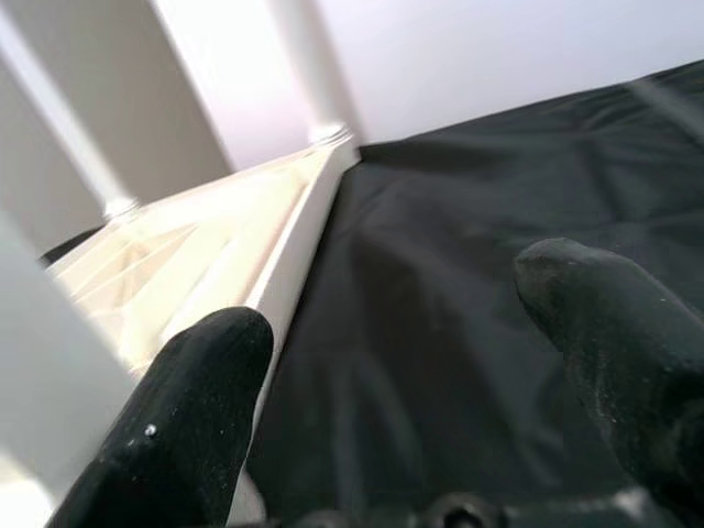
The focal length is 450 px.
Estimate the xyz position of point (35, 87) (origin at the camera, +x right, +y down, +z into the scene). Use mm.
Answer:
(-417, -227, 586)

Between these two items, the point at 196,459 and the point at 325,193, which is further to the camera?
the point at 325,193

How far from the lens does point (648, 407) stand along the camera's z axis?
64 millimetres

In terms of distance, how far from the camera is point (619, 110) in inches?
16.17

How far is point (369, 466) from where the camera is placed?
194mm

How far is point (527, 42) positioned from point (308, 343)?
1.368ft

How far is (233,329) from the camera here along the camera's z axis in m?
0.087

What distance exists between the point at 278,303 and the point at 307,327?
1.01 inches

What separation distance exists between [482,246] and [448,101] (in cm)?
29.5

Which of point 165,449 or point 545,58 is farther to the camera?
point 545,58

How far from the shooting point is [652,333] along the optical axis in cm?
6.2

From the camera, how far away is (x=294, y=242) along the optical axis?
361mm

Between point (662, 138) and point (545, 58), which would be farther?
point (545, 58)

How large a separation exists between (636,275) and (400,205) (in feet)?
1.117

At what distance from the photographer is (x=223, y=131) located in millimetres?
652

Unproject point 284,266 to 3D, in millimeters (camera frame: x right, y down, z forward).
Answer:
(-51, 5, 332)

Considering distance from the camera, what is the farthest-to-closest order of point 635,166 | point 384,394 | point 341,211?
1. point 341,211
2. point 635,166
3. point 384,394

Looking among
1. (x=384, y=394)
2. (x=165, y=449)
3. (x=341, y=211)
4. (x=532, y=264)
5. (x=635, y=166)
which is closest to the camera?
(x=165, y=449)

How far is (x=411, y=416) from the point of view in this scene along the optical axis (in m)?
0.215

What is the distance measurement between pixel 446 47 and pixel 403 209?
24.0 cm

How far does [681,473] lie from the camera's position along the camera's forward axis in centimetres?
6.1

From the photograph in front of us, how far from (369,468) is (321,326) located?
117 millimetres

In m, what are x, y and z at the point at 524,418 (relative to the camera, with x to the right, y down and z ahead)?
(0.075, 0.069, 0.193)
